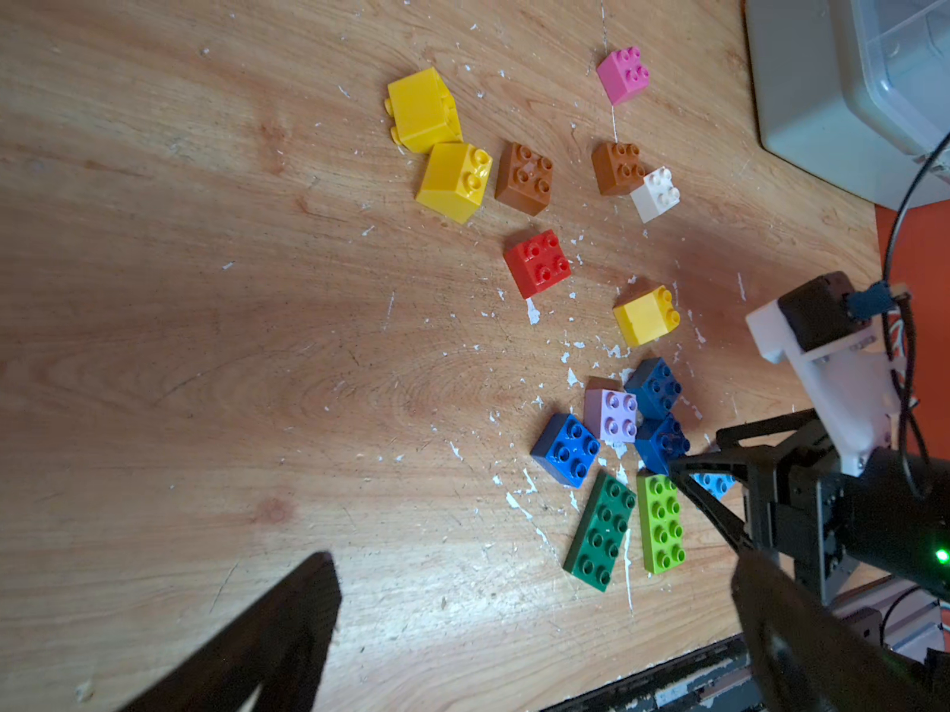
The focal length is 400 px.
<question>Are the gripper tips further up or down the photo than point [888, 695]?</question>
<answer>Up.</answer>
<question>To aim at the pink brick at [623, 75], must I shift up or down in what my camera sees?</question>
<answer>Up.</answer>
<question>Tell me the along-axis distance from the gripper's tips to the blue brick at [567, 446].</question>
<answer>5.3 inches.</answer>
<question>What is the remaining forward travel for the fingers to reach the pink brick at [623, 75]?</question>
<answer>12.6 inches.</answer>
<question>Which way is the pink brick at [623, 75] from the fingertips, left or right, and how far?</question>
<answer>Right: 2.9 inches.</answer>
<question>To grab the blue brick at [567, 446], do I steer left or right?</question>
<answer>Right.</answer>
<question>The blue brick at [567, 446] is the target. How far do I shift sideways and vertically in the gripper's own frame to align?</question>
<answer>Right: 0.9 inches, down: 3.1 inches.</answer>
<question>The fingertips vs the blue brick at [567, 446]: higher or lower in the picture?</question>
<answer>Lower.</answer>
